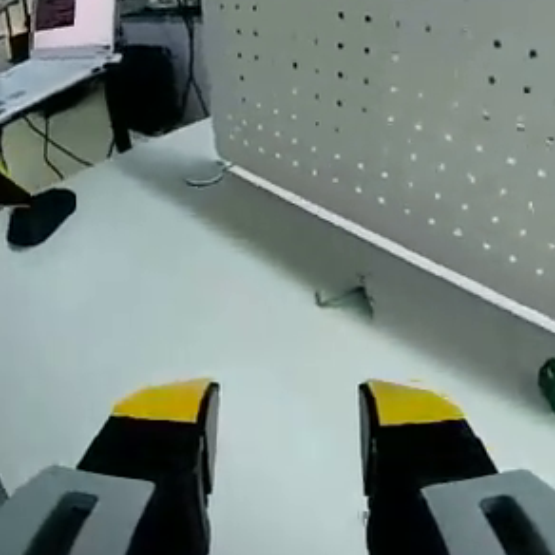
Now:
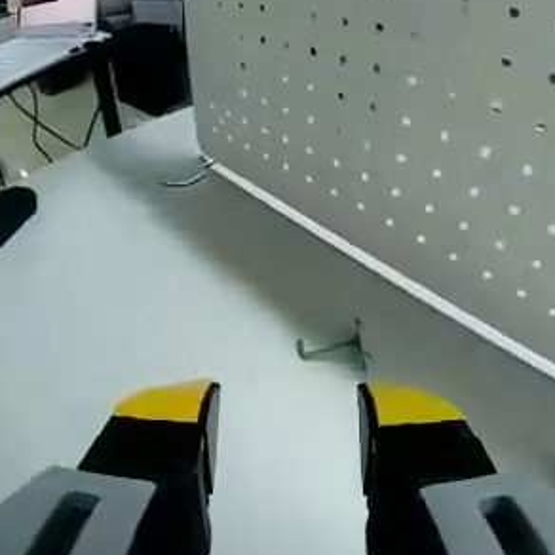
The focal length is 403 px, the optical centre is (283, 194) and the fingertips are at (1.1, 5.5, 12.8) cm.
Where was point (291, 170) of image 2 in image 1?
[300, 166]
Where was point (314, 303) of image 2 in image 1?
[326, 268]
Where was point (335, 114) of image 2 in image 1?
[335, 120]
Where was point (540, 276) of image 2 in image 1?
[526, 242]
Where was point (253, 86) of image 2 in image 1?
[267, 99]
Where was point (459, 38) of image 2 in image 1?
[434, 59]
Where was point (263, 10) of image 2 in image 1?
[273, 38]
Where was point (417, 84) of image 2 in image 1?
[398, 93]
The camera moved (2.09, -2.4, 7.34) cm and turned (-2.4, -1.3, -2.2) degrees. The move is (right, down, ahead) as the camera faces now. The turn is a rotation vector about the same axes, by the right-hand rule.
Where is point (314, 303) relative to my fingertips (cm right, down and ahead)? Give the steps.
Same point in image 1: (326, 268)
Lens distortion: small
Without the rotation = (326, 268) rotated by (2.4, 1.3, 2.2) degrees = (332, 253)
Disparity in y = 253 − 303 = -50 px
Pixels from centre = 253 − 194 = 59 px
Depth = (focal length × move down − pixels from centre × move ahead) / disparity = (403 × (-2.4) − 59 × 7.34) / (-50) = (-967.2 − 433.06) / (-50) = -1400.26 / (-50) = 28.0 cm
Right of the camera ≈ 2.2 cm
Down from the camera ≈ 7.8 cm
From the fingertips = (right, down, depth) − fingertips = (2.2, 7.8, 28.0) − (1.1, 5.5, 12.8) = (1.1, 2.3, 15.2) cm
If I closed now, would that point be between the fingertips? no
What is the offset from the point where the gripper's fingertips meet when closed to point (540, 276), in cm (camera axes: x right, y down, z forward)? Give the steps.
Same point in image 1: (526, 242)
Lens distortion: too large to triangulate
Depth by eye ≈ 19.7 cm
Right of the camera ≈ 15.0 cm
Down from the camera ≈ 4.8 cm
From the fingertips = (right, down, depth) − fingertips = (15.0, 4.8, 19.7) − (1.1, 5.5, 12.8) = (13.9, -0.7, 6.9) cm
If I closed now, would that point be between the fingertips? no
